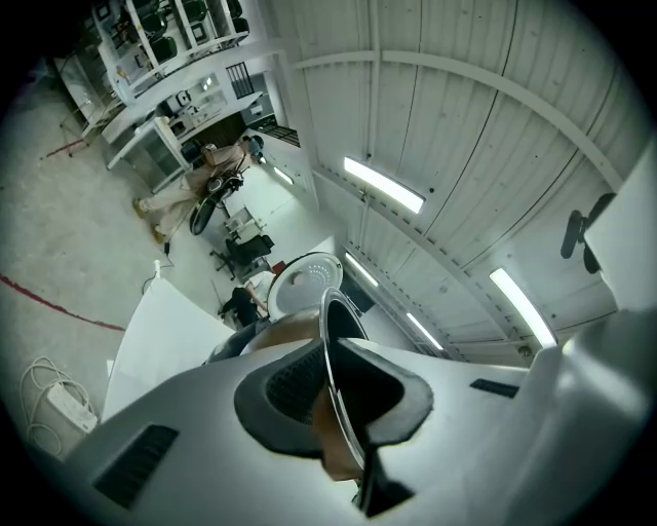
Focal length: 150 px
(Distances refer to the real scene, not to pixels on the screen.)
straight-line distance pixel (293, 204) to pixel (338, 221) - 1.45m
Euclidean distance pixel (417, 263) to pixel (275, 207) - 3.92m
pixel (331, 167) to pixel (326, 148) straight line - 0.41m
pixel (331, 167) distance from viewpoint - 2.91m
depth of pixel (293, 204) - 4.28m
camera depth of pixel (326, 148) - 2.58m
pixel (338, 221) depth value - 3.97m
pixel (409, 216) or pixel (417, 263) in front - pixel (409, 216)
